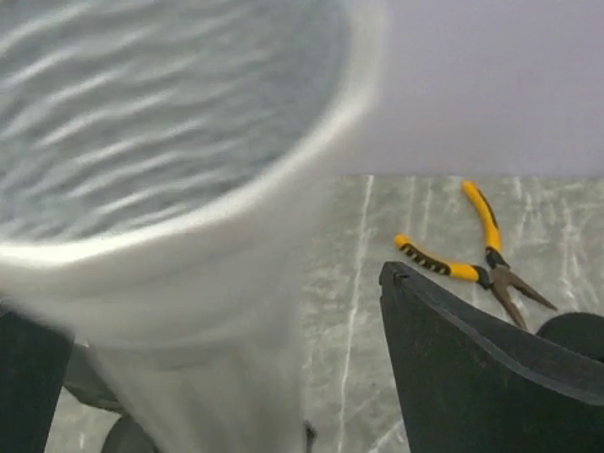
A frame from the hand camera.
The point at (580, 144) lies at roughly 596 mm from the camera.
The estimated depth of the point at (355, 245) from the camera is 563 mm.
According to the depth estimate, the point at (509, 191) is 625 mm from the camera.
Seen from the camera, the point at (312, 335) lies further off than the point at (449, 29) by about 79 mm.
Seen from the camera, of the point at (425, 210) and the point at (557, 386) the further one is the point at (425, 210).
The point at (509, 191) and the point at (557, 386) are 588 mm apart.
